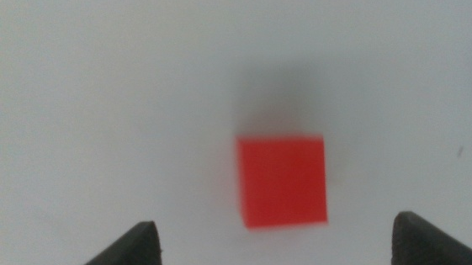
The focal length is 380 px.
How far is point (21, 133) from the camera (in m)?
0.24
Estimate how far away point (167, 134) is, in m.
0.26
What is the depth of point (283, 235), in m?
0.27
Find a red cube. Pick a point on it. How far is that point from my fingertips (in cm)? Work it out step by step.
Where the fingertips would meet: at (285, 241), depth ≈ 11.9 cm
Red cube: at (281, 161), depth ≈ 21.2 cm
Ahead = object depth − fingertip depth = 21.2 − 11.9 = 9.3 cm
Right of the fingertips ≈ 0.1 cm
Down from the fingertips ≈ -2.2 cm
Distance = √(ahead² + right² + down²) = √(9.3² + 0.1² + (-2.2)²) = 9.6 cm
